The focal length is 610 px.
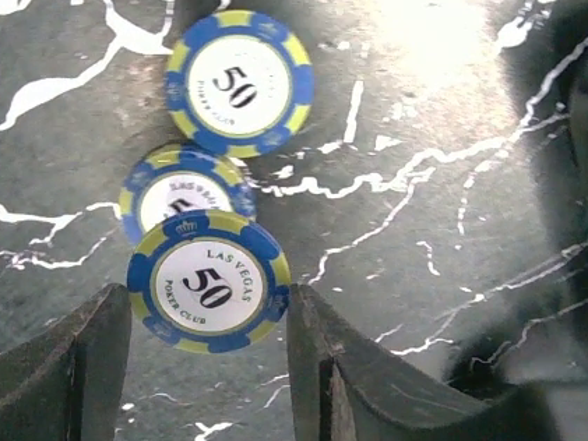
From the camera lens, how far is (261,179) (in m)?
0.178

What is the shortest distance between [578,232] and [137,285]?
0.131 metres

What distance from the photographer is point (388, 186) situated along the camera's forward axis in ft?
0.590

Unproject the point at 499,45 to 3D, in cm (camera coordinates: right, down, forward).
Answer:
(5.3, -4.6, 16.3)

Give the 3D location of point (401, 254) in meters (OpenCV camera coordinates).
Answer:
(0.032, 0.011, 0.190)

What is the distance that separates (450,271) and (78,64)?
12.6 cm

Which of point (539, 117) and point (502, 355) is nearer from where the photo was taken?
point (539, 117)

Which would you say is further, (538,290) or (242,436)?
(242,436)

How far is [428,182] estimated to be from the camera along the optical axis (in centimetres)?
18.0

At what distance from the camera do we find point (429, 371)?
0.210 meters

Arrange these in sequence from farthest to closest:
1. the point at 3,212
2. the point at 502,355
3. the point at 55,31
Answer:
the point at 502,355, the point at 3,212, the point at 55,31

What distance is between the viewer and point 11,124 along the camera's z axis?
16.9cm

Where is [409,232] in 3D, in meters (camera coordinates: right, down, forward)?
(0.034, 0.004, 0.186)

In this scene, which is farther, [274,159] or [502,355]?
[502,355]

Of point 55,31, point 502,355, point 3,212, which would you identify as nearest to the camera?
point 55,31

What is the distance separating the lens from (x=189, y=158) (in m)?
0.168

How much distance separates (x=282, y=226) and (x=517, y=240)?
7.1cm

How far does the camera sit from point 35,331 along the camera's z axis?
0.658 ft

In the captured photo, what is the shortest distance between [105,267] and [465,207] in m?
0.112

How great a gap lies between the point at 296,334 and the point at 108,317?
37 mm

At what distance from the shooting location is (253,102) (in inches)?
6.50

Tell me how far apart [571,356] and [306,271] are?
0.308ft

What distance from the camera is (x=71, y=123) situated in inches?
6.65
